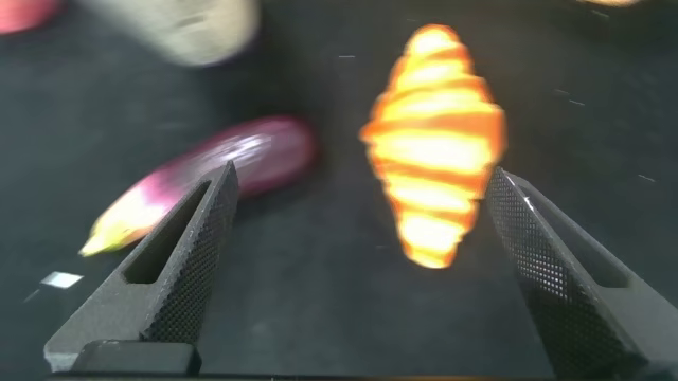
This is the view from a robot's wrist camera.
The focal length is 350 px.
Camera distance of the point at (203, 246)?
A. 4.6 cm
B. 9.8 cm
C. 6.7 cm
B.

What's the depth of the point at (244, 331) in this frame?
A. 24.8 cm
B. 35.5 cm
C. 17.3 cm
A.

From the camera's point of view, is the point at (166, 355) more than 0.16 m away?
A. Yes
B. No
B.

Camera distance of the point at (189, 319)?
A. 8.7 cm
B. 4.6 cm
A.

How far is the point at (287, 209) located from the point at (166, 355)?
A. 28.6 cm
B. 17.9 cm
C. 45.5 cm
B.

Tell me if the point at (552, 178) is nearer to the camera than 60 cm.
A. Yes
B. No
A.

